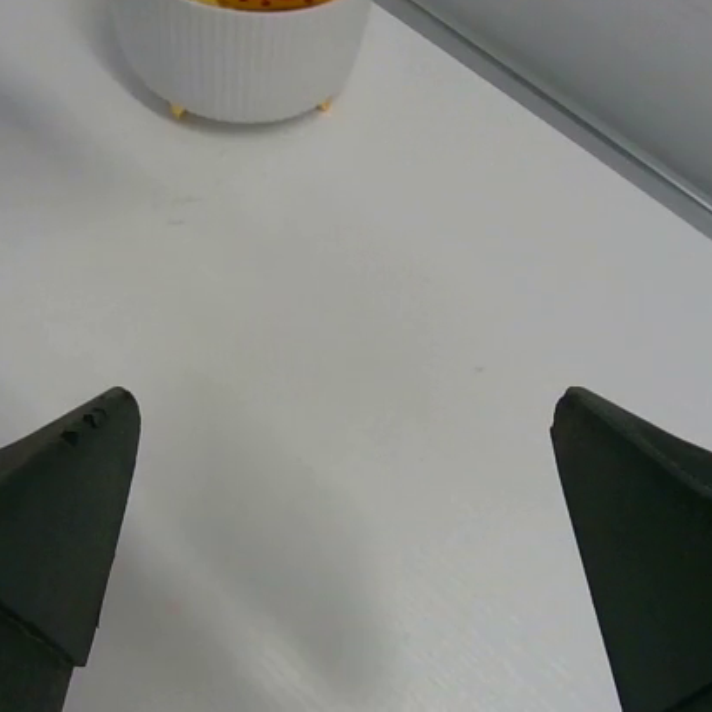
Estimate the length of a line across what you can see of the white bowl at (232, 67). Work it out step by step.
Actual span: about 13.4 cm
Opposite edges: (117, 34), (368, 17)
Span in the image = sqrt((368 - 117)^2 + (34 - 17)^2) = 252 px
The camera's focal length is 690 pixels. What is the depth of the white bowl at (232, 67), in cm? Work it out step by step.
Distance = focal length * actual span / span in the image = 690 * 13.4 / 252 = 36.7 cm
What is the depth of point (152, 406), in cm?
31.6
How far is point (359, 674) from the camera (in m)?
0.276
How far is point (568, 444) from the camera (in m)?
0.139
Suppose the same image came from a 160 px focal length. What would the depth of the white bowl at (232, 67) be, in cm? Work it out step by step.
Distance = focal length * actual span / span in the image = 160 * 13.4 / 252 = 8.5 cm
